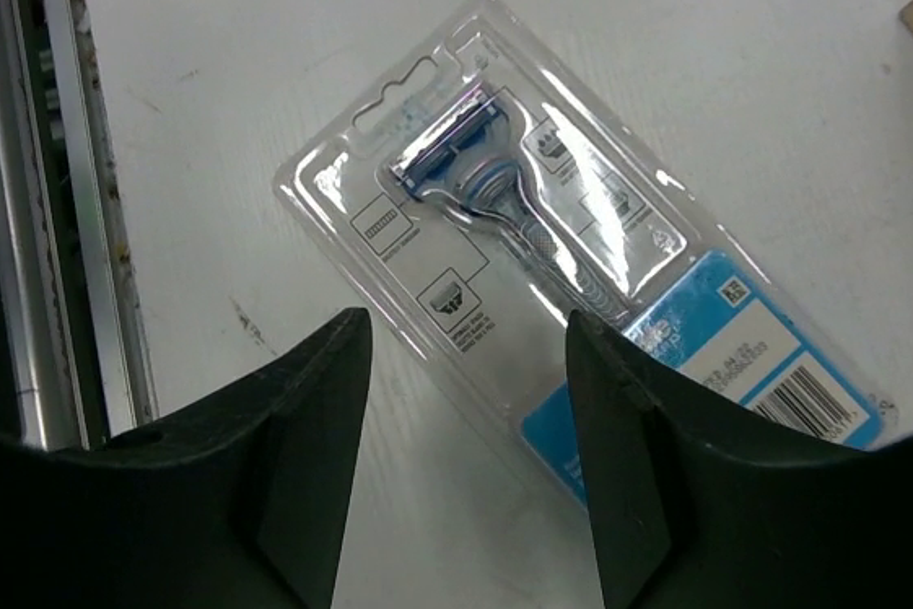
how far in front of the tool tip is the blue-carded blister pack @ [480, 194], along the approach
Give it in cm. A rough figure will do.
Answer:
7
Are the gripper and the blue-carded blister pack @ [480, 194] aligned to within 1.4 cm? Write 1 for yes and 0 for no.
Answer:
0
